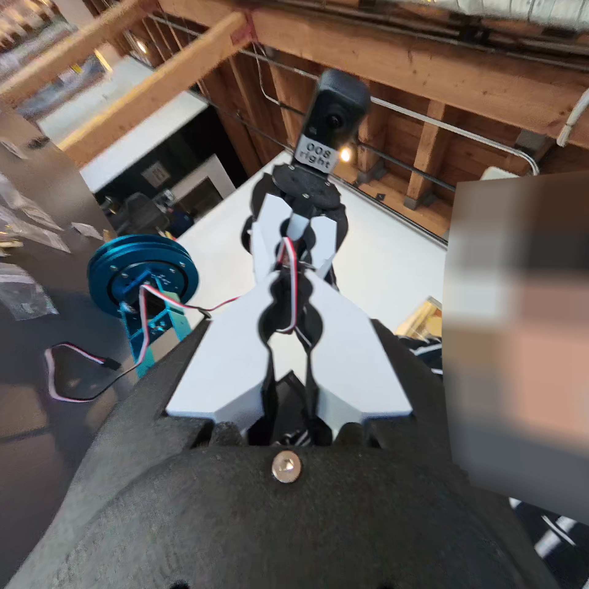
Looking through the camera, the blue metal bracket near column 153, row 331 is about 0.27 meters away.
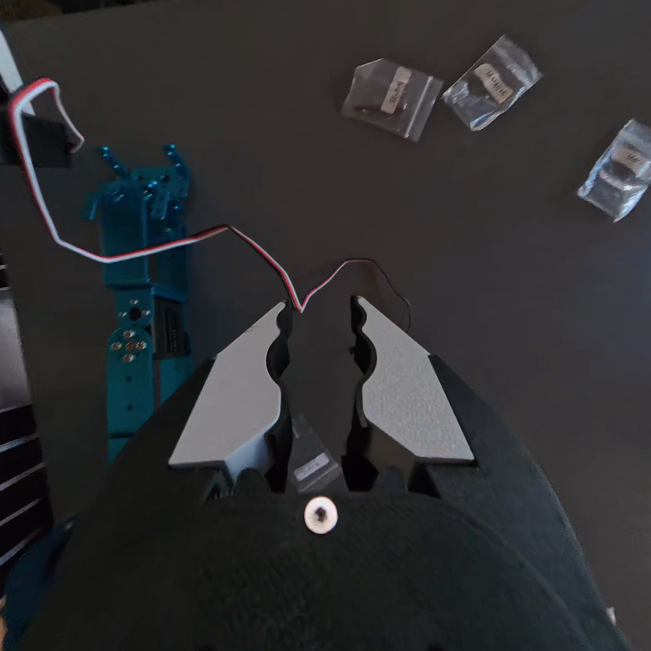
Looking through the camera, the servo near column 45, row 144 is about 0.12 meters away.
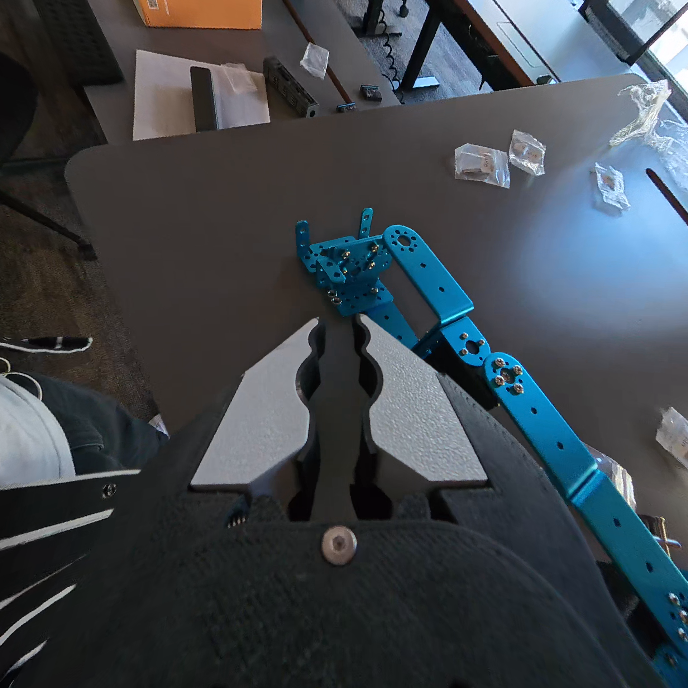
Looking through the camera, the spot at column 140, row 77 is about 0.63 meters away.
